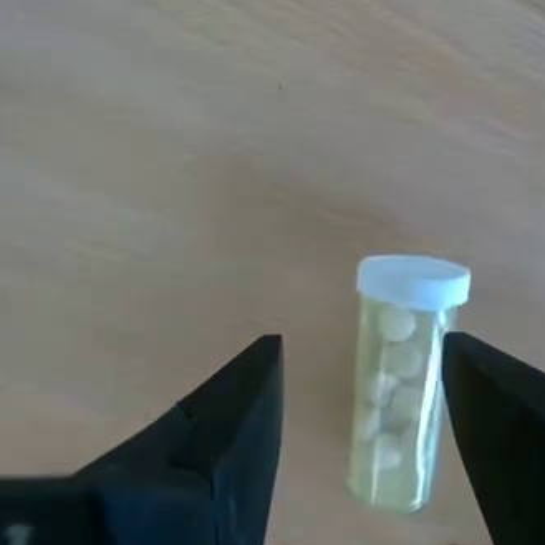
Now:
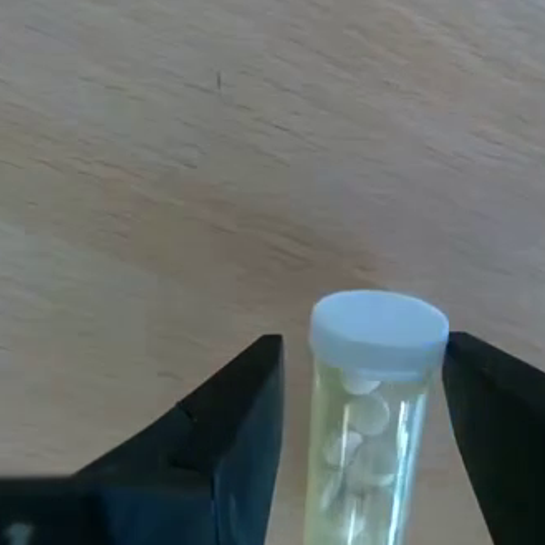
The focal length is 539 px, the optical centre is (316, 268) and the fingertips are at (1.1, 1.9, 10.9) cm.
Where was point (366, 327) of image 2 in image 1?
[402, 280]
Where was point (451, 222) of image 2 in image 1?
[469, 200]
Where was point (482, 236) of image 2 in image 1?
[495, 211]
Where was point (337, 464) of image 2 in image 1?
[376, 403]
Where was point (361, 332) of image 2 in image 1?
[398, 283]
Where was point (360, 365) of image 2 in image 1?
[399, 311]
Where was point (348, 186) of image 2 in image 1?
[384, 170]
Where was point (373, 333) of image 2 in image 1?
[407, 282]
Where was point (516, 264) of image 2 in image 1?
[523, 235]
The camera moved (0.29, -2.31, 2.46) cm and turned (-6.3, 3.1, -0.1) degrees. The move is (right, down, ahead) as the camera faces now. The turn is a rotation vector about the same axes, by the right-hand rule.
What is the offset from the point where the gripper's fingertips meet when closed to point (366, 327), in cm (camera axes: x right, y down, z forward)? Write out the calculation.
In image 1: (402, 280)
Lens distortion: small
Corrected for the turn = (402, 280) rotated by (6.3, -3.1, 0.1) degrees = (373, 221)
Shift in y = 221 - 327 = -106 px
Pixels from centre = 221 - 268 = -47 px
Depth = (focal length * move down - pixels from centre * move ahead) / shift = (539 * (-2.31) - (-47) * 2.46) / (-106) = (-1245.09 - (-115.62)) / (-106) = -1129.47 / (-106) = 10.7 cm
Right of the camera = (x - centre x) * depth / focal length = (366 - 316) * 10.7 / 539 = 1.0 cm
Down from the camera = (y - centre y) * depth / focal length = (327 - 268) * 10.7 / 539 = 1.2 cm
Offset = (right, down, depth) - fingertips = (1.0, 1.2, 10.7) - (1.1, 1.9, 10.9) = (-0.1, -0.7, -0.2) cm
Would closing now pinch that exact spot? yes
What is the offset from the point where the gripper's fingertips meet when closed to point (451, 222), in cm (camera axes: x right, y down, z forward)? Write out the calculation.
In image 1: (469, 200)
Lens distortion: small
Corrected for the turn = (469, 200) rotated by (6.3, -3.1, 0.1) degrees = (441, 140)
Shift in y = 140 - 222 = -82 px
Pixels from centre = 140 - 268 = -128 px
Depth = (focal length * move down - pixels from centre * move ahead) / shift = (539 * (-2.31) - (-128) * 2.46) / (-82) = (-1245.09 - (-314.88)) / (-82) = -930.21 / (-82) = 11.3 cm
Right of the camera = (x - centre x) * depth / focal length = (451 - 316) * 11.3 / 539 = 2.8 cm
Down from the camera = (y - centre y) * depth / focal length = (222 - 268) * 11.3 / 539 = -1.0 cm
Offset = (right, down, depth) - fingertips = (2.8, -1.0, 11.3) - (1.1, 1.9, 10.9) = (1.7, -2.9, 0.4) cm
Would closing now pinch that exact spot? no
